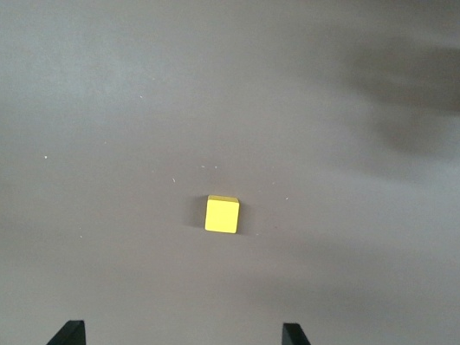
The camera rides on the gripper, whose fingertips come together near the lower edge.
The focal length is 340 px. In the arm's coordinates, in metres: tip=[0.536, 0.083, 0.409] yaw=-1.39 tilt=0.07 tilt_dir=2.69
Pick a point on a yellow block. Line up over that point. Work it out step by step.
Yellow block: pixel (221, 218)
Where the gripper would land: (209, 207)
Error right in the image ≈ 0.019 m
Error up in the image ≈ -0.018 m
Image right, in the arm's axes = (cos(yaw), sin(yaw)) = (cos(-1.39), sin(-1.39)) = (0.180, -0.984)
Image up, in the arm's axes = (-sin(yaw), cos(yaw)) = (0.984, 0.180)
Move = error right × image right + error up × image up = 0.019 × (0.180, -0.984) + (-0.018) × (0.984, 0.180) = (-0.014, -0.022) m
Goal = tip + move = (0.536, 0.083) + (-0.014, -0.022) = (0.522, 0.061) m
Length of the move = √((-0.014)² + (-0.022)²) = 0.026 m
Lined up before the move (within 0.02 m)? 0.026 ≥ 0.02, so no
